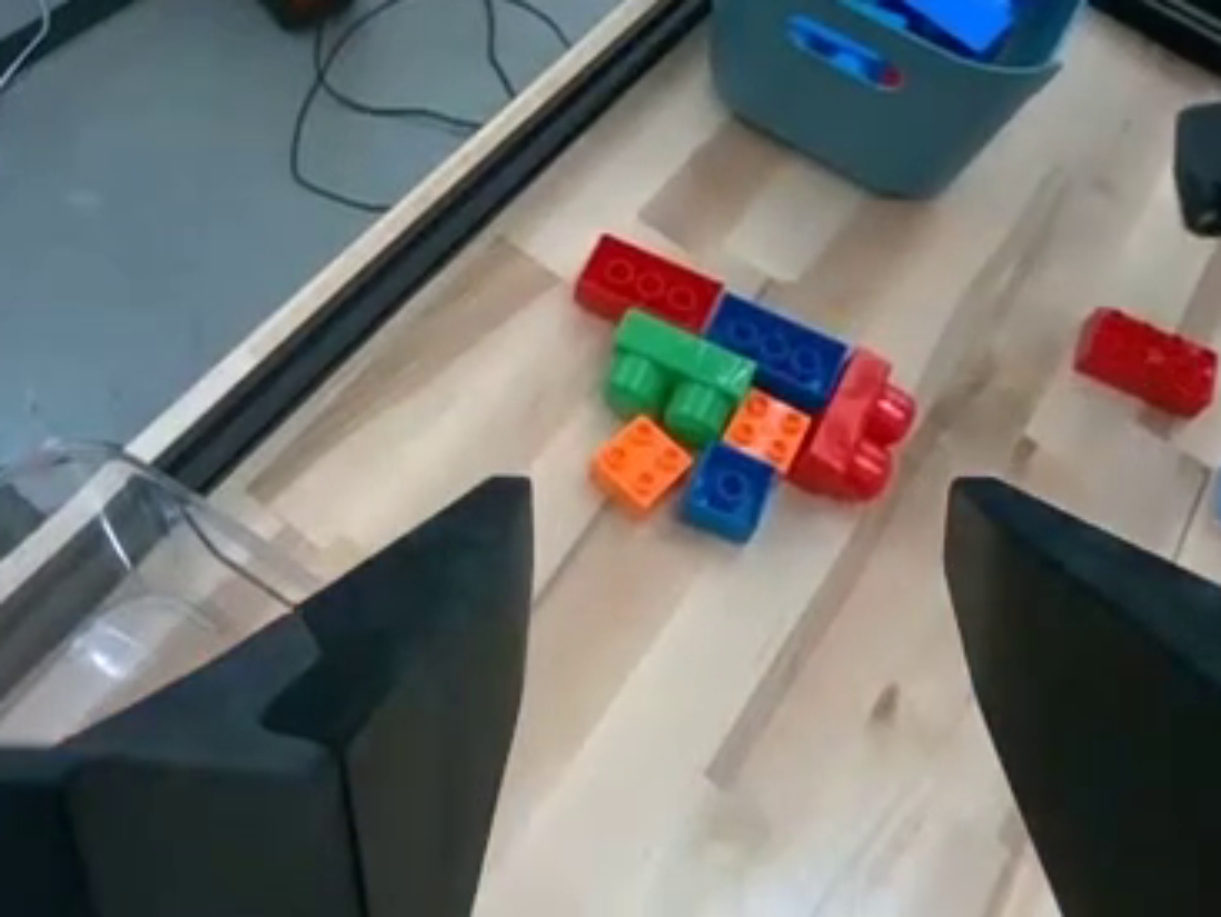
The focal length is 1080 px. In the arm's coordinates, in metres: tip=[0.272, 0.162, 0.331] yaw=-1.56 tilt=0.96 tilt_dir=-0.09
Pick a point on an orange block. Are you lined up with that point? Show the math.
Orange block: at (642, 465)
Spot straight below the gripper: (549, 911)
Error right in the image ≈ 0.029 m
Error up in the image ≈ 0.169 m
Image right, in the arm's axes = (cos(yaw), sin(yaw)) = (cos(-1.56), sin(-1.56)) = (0.011, -1.000)
Image up, in the arm's axes = (-sin(yaw), cos(yaw)) = (1.000, 0.011)
Move = error right × image right + error up × image up = 0.029 × (0.011, -1.000) + 0.169 × (1.000, 0.011) = (0.169, -0.027) m
Goal = tip + move = (0.272, 0.162) + (0.169, -0.027) = (0.441, 0.135) m
Length of the move = √(0.169² + (-0.027)²) = 0.171 m
Lined up (within 0.02 m)? 0.171 ≥ 0.02, so no
